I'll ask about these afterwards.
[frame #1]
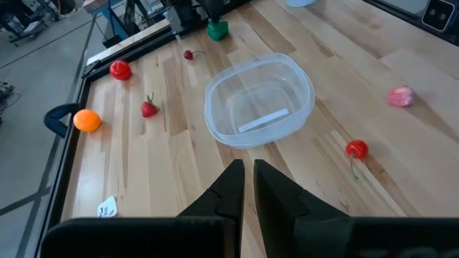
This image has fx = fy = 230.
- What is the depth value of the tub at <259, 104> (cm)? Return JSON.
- {"answer_cm": 41.3}
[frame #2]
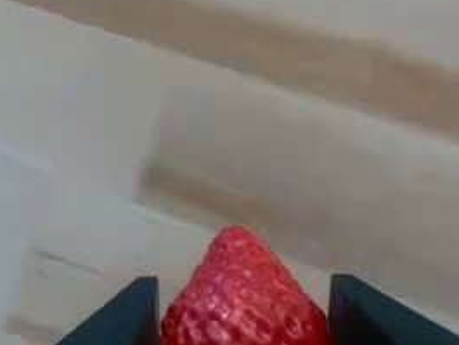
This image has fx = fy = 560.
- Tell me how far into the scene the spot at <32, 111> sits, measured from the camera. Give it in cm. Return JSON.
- {"answer_cm": 16.2}
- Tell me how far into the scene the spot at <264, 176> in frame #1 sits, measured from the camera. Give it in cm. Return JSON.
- {"answer_cm": 8.6}
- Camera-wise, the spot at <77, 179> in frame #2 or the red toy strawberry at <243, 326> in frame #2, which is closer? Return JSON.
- {"answer": "red toy strawberry at <243, 326> in frame #2"}
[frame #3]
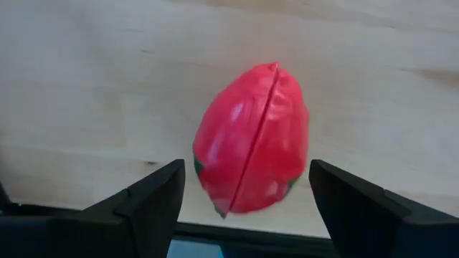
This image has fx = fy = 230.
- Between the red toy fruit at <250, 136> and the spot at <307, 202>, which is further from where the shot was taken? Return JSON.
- {"answer": "spot at <307, 202>"}
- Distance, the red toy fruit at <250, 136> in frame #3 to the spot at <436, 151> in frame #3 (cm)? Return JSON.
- {"answer_cm": 11.8}
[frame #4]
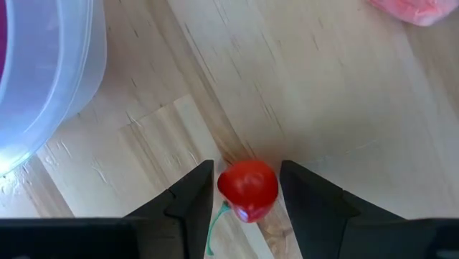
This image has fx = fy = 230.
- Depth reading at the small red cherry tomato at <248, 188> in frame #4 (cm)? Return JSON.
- {"answer_cm": 9.3}
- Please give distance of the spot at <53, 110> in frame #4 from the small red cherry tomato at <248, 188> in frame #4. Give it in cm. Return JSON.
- {"answer_cm": 7.3}
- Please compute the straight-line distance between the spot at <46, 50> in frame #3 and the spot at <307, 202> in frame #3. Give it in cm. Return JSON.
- {"answer_cm": 17.5}
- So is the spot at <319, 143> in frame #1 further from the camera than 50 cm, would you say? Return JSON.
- {"answer": false}
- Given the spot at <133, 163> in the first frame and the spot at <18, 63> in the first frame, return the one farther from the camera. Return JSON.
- {"answer": "spot at <18, 63> in the first frame"}
